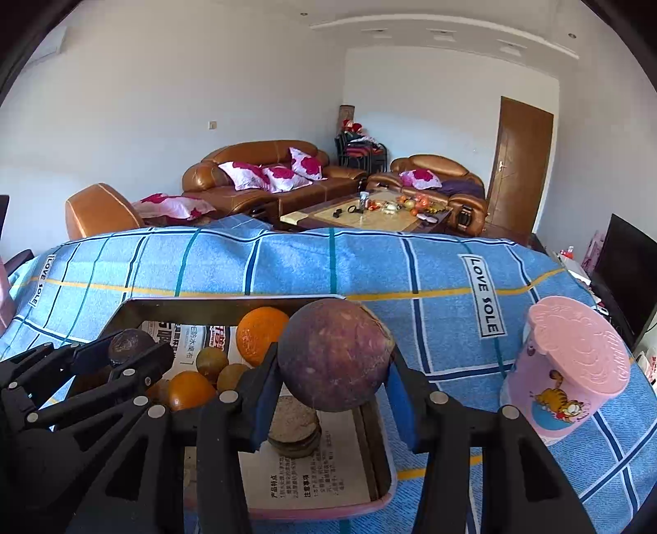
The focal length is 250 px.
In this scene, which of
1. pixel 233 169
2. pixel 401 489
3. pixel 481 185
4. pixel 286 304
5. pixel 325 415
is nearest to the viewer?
pixel 401 489

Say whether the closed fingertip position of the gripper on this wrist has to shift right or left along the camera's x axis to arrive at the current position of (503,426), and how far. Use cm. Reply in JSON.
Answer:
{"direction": "right", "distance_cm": 5.1}

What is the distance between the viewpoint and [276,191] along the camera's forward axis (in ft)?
7.015

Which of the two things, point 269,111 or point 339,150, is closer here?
point 269,111

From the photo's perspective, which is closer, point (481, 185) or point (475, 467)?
point (475, 467)

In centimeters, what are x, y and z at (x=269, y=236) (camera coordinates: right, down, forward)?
(-6.6, -4.9, 25.9)

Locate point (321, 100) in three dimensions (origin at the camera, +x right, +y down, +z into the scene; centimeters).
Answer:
(-15.0, -281.7, 316.6)

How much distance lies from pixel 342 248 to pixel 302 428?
173 mm

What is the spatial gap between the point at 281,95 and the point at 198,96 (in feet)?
4.005

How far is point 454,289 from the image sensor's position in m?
0.228

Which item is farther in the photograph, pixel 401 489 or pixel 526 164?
pixel 526 164

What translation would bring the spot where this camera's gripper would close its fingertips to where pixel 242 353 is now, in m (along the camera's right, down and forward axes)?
(-0.066, 0.016, 0.043)

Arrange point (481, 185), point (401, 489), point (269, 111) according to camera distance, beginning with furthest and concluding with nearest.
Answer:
point (481, 185) > point (269, 111) > point (401, 489)

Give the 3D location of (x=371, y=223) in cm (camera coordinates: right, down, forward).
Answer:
(23.5, -34.7, 143.0)

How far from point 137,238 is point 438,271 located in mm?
354

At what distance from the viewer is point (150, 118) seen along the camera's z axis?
1.442 metres

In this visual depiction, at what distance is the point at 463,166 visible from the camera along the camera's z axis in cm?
300.1

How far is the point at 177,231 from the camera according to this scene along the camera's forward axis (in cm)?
25.5

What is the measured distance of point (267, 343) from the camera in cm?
16.7

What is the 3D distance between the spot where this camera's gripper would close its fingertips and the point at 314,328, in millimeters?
39

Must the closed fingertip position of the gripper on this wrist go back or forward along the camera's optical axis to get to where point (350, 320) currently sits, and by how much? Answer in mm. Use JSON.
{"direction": "back", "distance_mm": 31}

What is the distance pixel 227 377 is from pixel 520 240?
4.116 metres

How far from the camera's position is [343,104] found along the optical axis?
3.606 meters

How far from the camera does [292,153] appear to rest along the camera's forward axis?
2704 mm

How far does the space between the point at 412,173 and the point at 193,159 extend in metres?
2.612

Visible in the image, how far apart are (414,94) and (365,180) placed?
1.808 m

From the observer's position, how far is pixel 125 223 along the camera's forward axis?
76.4 cm
